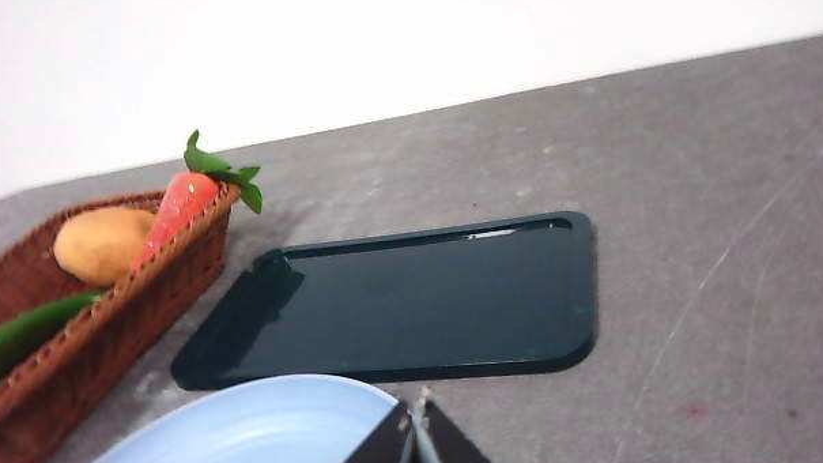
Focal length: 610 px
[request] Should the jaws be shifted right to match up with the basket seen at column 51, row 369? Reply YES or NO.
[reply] NO
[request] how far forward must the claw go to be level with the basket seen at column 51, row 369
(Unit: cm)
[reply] 18.0
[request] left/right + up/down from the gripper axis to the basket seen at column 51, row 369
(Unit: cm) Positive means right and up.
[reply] -19.5, -8.4
